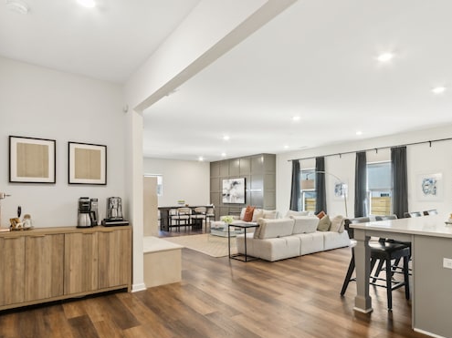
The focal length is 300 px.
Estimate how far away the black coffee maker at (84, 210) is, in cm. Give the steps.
Edges: (84, 196), (84, 227)
True size ~ 38.2 cm
Size in the image = 227 - 196 = 31 px
Distance = focal length * true size / size in the image = 300 * 38.2 / 31 = 369.7 cm
